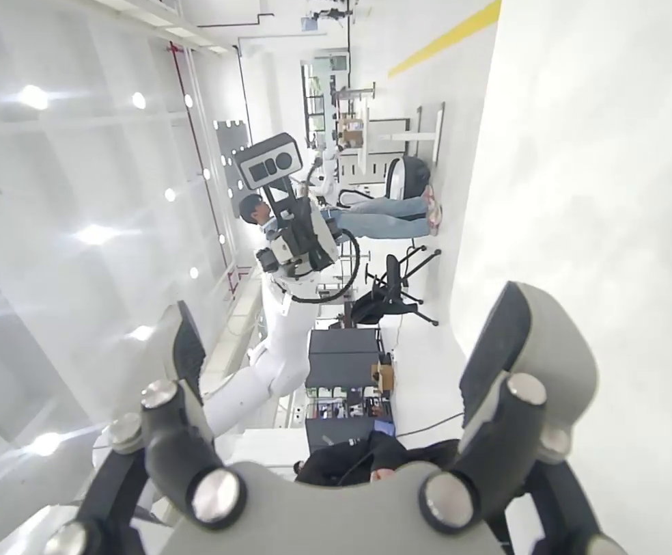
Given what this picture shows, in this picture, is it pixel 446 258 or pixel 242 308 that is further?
pixel 242 308

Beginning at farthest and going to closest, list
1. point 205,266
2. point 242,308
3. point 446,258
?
1. point 242,308
2. point 205,266
3. point 446,258

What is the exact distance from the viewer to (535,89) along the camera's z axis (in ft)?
1.070

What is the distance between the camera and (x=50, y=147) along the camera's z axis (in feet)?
9.731

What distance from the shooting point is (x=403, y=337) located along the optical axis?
4087mm

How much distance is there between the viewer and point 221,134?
5.763 meters

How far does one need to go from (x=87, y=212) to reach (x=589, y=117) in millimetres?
4220

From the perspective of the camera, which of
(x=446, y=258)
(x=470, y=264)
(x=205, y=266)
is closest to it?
(x=470, y=264)

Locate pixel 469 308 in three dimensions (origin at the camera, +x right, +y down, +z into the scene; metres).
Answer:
(0.216, 0.051, 0.491)

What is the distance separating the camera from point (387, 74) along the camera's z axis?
414.2 centimetres

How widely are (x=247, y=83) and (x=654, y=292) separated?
21.993ft

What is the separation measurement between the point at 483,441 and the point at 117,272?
436.8 cm

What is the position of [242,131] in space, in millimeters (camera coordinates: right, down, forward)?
(-1773, -2746, 5758)

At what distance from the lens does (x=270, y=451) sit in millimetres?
4291

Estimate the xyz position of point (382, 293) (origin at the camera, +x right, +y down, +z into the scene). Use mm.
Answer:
(421, 150, 2802)

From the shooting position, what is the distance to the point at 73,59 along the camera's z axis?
128.70 inches

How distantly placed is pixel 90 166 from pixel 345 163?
2816mm

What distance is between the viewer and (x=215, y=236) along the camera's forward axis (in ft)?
18.711

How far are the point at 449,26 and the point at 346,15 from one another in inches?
155.26

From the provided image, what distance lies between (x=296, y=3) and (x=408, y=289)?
16.871 feet

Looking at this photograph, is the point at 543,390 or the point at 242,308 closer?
the point at 543,390

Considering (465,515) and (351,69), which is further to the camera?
(351,69)

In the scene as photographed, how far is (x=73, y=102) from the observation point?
3.239 m
